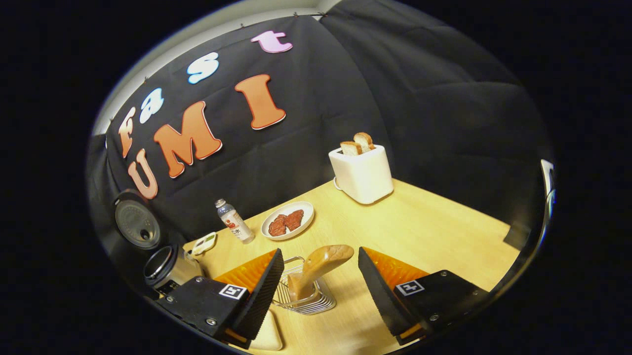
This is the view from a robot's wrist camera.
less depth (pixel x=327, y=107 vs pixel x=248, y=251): pixel x=248, y=251
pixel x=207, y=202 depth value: 657 millimetres
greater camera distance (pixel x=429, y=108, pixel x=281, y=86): pixel x=281, y=86
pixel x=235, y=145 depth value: 637 millimetres
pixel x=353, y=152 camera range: 426 millimetres
